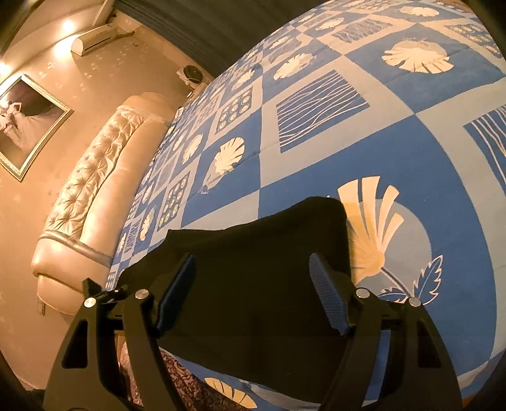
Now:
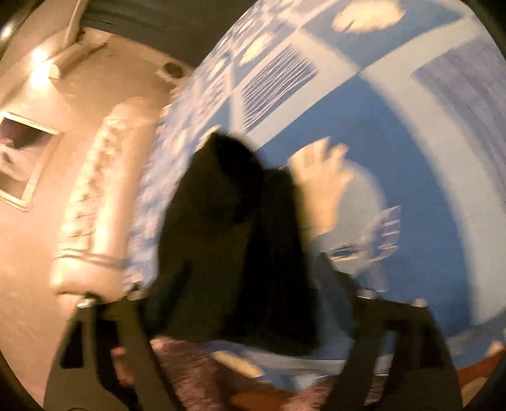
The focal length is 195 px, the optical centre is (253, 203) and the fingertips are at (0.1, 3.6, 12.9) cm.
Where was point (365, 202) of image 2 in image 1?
[414, 248]
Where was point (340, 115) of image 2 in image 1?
[391, 156]
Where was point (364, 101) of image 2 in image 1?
[417, 145]
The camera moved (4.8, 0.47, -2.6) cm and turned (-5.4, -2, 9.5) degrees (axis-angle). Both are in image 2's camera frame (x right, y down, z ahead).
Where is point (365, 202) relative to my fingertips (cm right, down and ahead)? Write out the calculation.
Match in image 1: (414, 248)
Lens distortion: too large to triangulate
Depth by eye: about 13.9 cm
Right of the camera: about 9.1 cm
Down from the camera: about -0.1 cm
Offset = (right, down, depth) - fingertips = (9.1, -0.1, 13.9) - (0.1, 3.6, 12.9) = (9.0, -3.7, 1.0) cm
Would the fingertips close on that exact spot? no
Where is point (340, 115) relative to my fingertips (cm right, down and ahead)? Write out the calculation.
Match in image 1: (391, 156)
Lens distortion: too large to triangulate
Depth by eye: about 17.8 cm
Right of the camera: about 9.2 cm
Down from the camera: about -9.4 cm
Offset = (right, down, depth) - fingertips = (9.2, -9.4, 17.8) - (0.1, 3.6, 12.9) = (9.1, -13.0, 4.9) cm
Would the fingertips close on that exact spot? no
